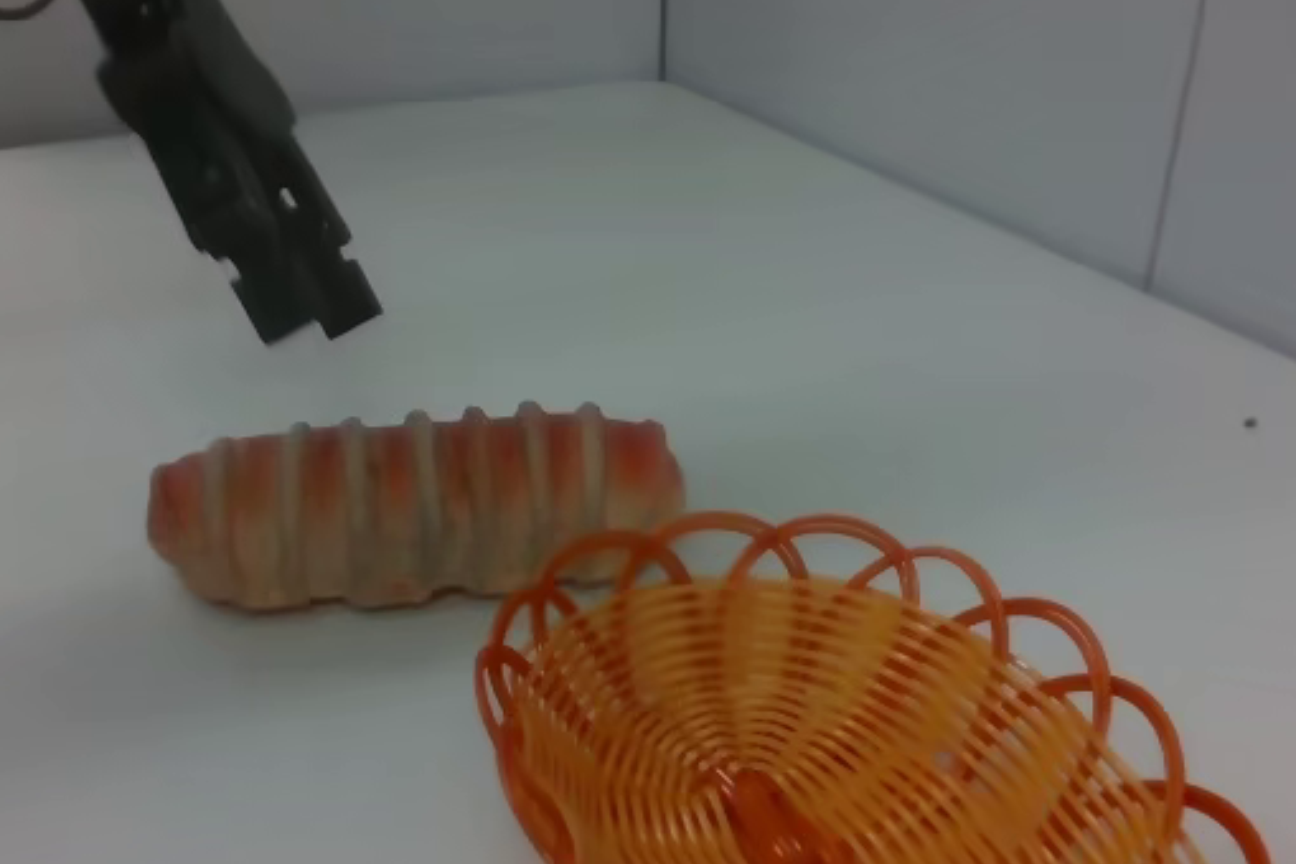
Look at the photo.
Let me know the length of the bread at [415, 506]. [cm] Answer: ~14.4 centimetres
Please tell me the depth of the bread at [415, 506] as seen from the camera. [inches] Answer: ~15.9 inches
